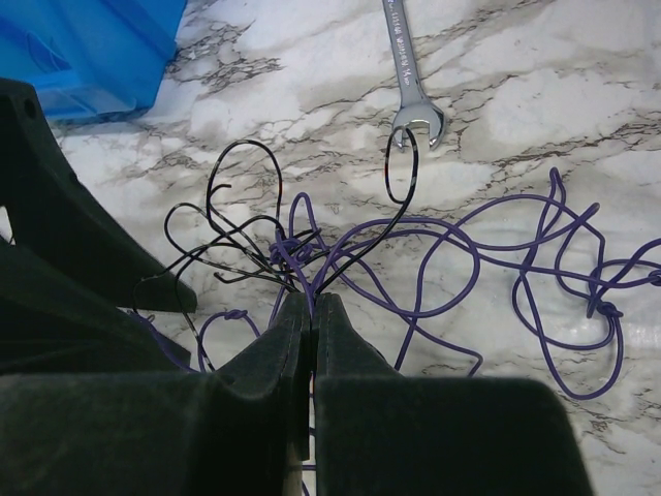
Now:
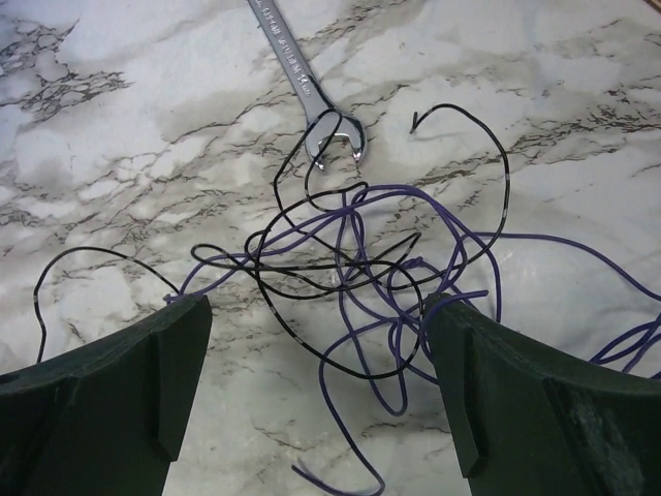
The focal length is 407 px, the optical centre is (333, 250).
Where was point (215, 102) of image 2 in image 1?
[346, 83]
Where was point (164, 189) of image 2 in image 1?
[294, 148]
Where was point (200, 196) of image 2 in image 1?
[321, 156]
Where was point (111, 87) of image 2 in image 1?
[268, 69]
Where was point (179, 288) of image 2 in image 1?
[290, 226]
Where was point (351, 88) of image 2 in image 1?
[464, 76]
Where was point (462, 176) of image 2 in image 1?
[556, 156]
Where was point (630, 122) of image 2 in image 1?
out of view
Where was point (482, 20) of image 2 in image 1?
[601, 20]
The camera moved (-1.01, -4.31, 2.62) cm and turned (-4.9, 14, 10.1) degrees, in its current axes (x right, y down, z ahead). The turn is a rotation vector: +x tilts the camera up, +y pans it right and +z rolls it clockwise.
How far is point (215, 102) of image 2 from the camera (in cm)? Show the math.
Match in image 1: (346, 83)
Lens distortion: small
Without the rotation = (346, 83) rotated by (4.9, -14, -10.1) degrees = (209, 44)
Shift in y = 44 - 102 = -58 px
Pixels from centre = 44 - 250 = -206 px
Depth = (focal length × move down - pixels from centre × move ahead) / shift = (407 × (-4.31) - (-206) × 2.62) / (-58) = (-1754.17 - (-539.72)) / (-58) = -1214.45 / (-58) = 20.9 cm
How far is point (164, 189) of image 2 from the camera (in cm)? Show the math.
Match in image 1: (294, 148)
Lens distortion: small
Without the rotation = (294, 148) rotated by (4.9, -14, -10.1) degrees = (164, 121)
Shift in y = 121 - 189 = -68 px
Pixels from centre = 121 - 250 = -129 px
Depth = (focal length × move down - pixels from centre × move ahead) / shift = (407 × (-4.31) - (-129) × 2.62) / (-68) = (-1754.17 - (-337.98)) / (-68) = -1416.19 / (-68) = 20.8 cm
